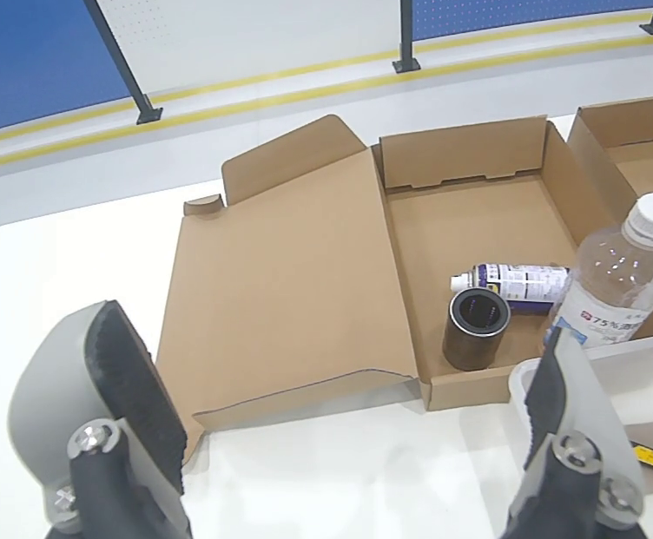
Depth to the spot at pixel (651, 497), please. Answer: 0.298m
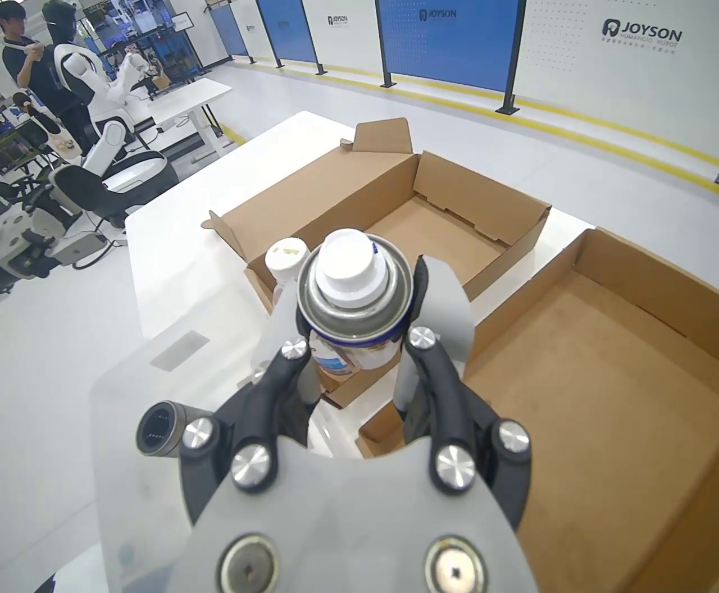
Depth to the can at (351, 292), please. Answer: 0.090m
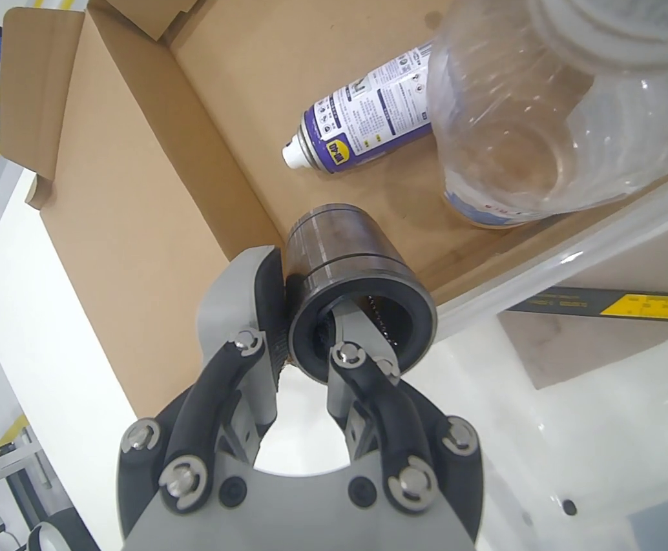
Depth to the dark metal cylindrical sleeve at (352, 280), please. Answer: 0.099m
